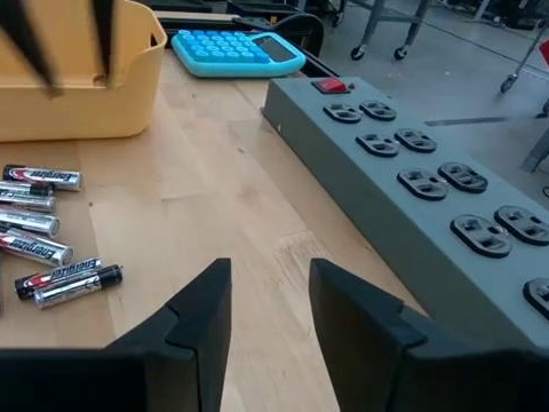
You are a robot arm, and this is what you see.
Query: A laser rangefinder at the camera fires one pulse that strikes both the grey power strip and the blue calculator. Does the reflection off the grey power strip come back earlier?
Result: yes
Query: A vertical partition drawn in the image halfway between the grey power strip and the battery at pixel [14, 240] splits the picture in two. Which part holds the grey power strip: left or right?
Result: right
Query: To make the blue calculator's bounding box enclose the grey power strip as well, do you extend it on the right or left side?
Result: right
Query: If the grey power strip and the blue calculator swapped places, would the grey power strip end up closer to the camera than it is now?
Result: no
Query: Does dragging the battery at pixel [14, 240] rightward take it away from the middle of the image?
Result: no
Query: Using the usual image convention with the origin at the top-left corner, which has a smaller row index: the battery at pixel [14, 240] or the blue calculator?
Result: the blue calculator
